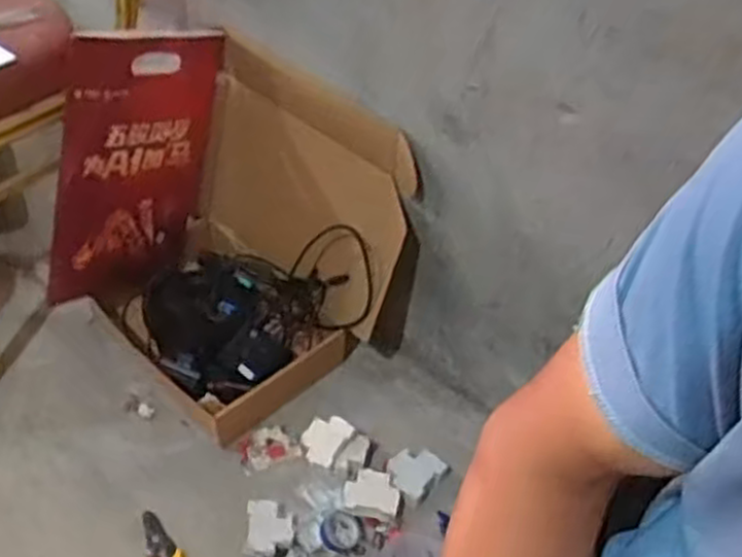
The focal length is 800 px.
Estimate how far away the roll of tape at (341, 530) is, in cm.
111.2
